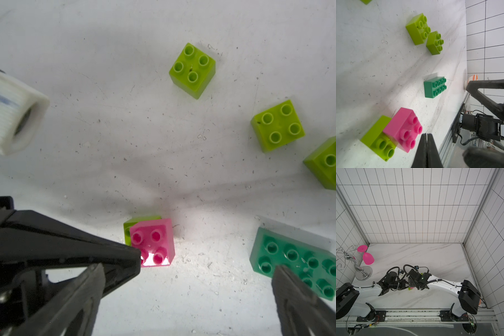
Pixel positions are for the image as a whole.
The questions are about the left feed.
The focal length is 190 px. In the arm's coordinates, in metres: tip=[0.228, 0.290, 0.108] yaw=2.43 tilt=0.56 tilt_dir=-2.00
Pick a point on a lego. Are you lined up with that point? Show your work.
Lego: pixel (152, 244)
Spot straight below the gripper: (207, 230)
Error right in the picture ~ -0.041 m
Error up in the picture ~ -0.004 m
Picture right, in the arm's axes = (cos(yaw), sin(yaw)) = (cos(2.43), sin(2.43)) = (-0.757, 0.653)
Picture up, in the arm's axes = (-sin(yaw), cos(yaw)) = (-0.653, -0.757)
Move = error right * picture right + error up * picture up = -0.041 * (-0.757, 0.653) + (-0.004) * (-0.653, -0.757) = (0.034, -0.024) m
Goal = tip + move = (0.228, 0.290) + (0.034, -0.024) = (0.262, 0.266) m
Distance to move = sqrt(0.034**2 + (-0.024)**2) = 0.042 m
Lined up (within 0.02 m)? 0.042 >= 0.02, so no
